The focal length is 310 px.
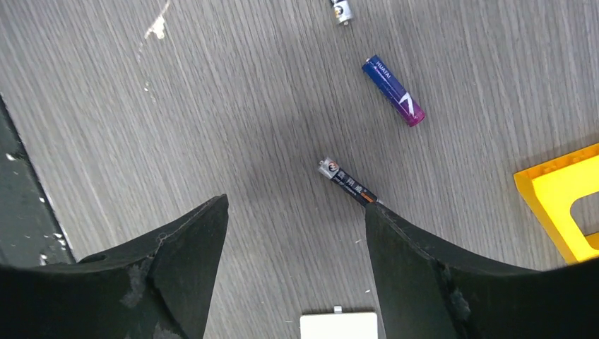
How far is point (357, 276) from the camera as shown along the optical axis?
0.191 m

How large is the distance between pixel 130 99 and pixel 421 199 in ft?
0.584

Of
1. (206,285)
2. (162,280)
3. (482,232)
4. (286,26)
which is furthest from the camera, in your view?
(482,232)

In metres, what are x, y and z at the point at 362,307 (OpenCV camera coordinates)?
(0.039, 0.088, 0.195)

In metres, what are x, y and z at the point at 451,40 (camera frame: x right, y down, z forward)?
(0.081, -0.070, 0.164)

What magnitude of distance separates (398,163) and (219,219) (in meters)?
0.105

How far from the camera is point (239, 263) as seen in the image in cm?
19.0

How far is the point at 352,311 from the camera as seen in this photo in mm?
196

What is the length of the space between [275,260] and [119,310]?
5.23 inches

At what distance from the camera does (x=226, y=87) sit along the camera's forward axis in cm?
17.0

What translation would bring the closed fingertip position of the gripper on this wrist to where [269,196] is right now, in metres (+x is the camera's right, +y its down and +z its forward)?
(-0.016, -0.001, 0.032)

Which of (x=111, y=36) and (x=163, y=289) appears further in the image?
(x=111, y=36)

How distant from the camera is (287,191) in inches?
7.14

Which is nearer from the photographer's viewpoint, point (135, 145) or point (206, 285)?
point (206, 285)

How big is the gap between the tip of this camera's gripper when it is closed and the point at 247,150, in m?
0.048

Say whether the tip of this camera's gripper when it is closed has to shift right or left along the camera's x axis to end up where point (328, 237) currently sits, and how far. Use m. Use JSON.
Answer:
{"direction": "right", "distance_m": 0.020}

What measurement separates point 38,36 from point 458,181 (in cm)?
25.0

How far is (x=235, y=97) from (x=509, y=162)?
162 millimetres

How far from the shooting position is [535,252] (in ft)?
0.614

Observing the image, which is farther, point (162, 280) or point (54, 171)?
point (54, 171)

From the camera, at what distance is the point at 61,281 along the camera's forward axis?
0.046m

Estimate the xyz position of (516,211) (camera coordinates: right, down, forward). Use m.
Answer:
(0.130, 0.025, 0.182)

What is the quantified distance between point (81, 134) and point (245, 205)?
10.3 cm

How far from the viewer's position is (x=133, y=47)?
166mm

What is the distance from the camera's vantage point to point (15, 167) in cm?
17.9

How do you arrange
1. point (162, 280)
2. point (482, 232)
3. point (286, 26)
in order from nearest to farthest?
point (162, 280), point (286, 26), point (482, 232)

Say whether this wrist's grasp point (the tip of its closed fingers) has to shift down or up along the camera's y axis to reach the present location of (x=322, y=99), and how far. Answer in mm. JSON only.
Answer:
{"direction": "up", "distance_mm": 56}
